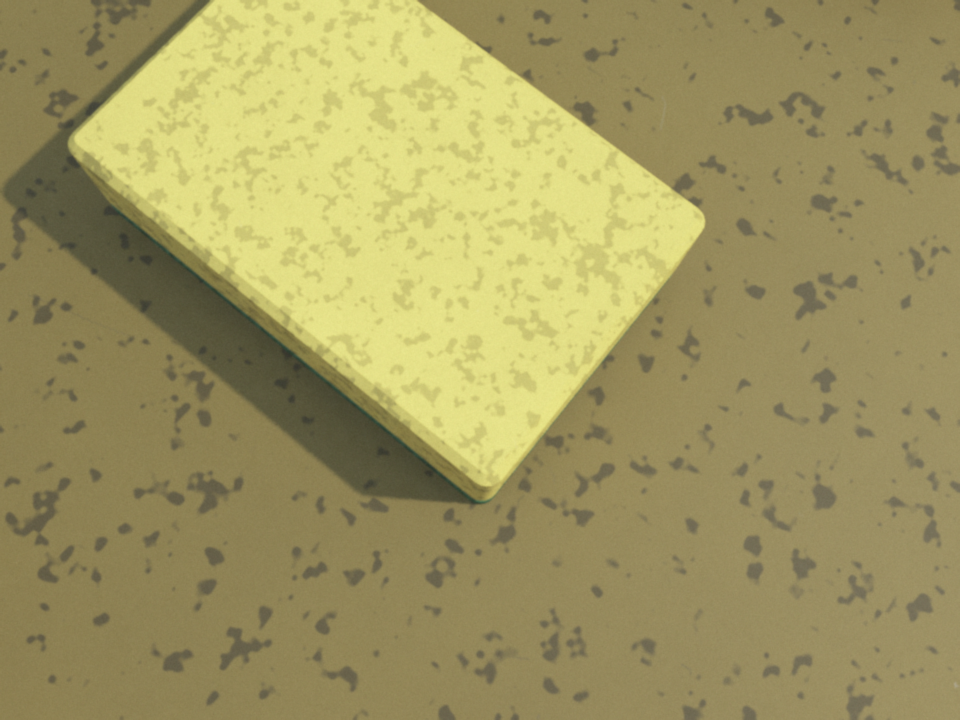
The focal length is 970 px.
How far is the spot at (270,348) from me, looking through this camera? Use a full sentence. From where the picture was taken, the spot at (270,348) is about 8.6 in away.
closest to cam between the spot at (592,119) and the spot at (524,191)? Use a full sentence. Of the spot at (524,191) and the spot at (592,119), the one nearer the lens is the spot at (524,191).
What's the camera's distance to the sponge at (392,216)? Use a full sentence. Relative to the camera, the sponge at (392,216) sits at a depth of 7.6 in.
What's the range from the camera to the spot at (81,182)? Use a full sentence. The spot at (81,182) lies at roughly 9.0 in from the camera.
